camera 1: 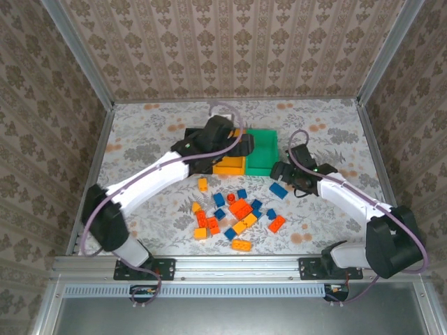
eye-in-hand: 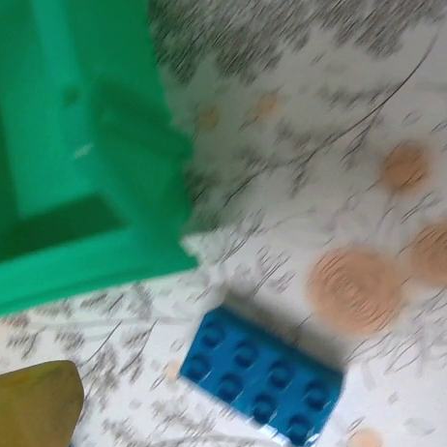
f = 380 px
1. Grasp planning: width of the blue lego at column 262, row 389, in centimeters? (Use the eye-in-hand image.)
3.7cm
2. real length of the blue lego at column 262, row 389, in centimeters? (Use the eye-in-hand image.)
6.4cm
